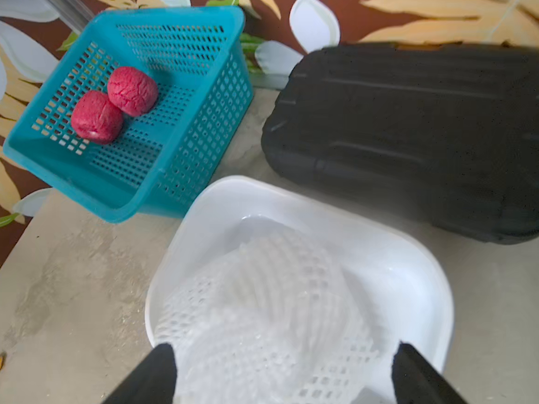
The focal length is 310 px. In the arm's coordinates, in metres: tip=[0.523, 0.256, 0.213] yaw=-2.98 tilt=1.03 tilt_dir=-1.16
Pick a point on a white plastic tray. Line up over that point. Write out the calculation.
White plastic tray: pixel (393, 272)
Where the gripper would land: (374, 371)
Offset right in the picture ≈ 0.026 m
Offset up in the picture ≈ 0.070 m
Picture right, in the arm's axes = (cos(yaw), sin(yaw)) = (cos(-2.98), sin(-2.98)) = (-0.987, -0.161)
Picture up, in the arm's axes = (-sin(yaw), cos(yaw)) = (0.161, -0.987)
Move = offset right * picture right + offset up * picture up = 0.026 * (-0.987, -0.161) + 0.070 * (0.161, -0.987) = (-0.014, -0.073) m
Target = tip + move = (0.523, 0.256) + (-0.014, -0.073) = (0.509, 0.183) m
Length of the move = sqrt((-0.014)^2 + (-0.073)^2) = 0.074 m
Lined up to begin with (within 0.02 m)? 0.074 >= 0.02, so no
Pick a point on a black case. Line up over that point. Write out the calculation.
Black case: pixel (433, 133)
Where the gripper would land: (374, 371)
Offset right in the picture ≈ 0.074 m
Offset up in the picture ≈ 0.152 m
Picture right, in the arm's axes = (cos(yaw), sin(yaw)) = (cos(-2.98), sin(-2.98)) = (-0.987, -0.161)
Picture up, in the arm's axes = (-sin(yaw), cos(yaw)) = (0.161, -0.987)
Move = offset right * picture right + offset up * picture up = 0.074 * (-0.987, -0.161) + 0.152 * (0.161, -0.987) = (-0.049, -0.162) m
Target = tip + move = (0.523, 0.256) + (-0.049, -0.162) = (0.474, 0.094) m
Length of the move = sqrt((-0.049)^2 + (-0.162)^2) = 0.169 m
Lined up to begin with (within 0.02 m)? 0.169 >= 0.02, so no
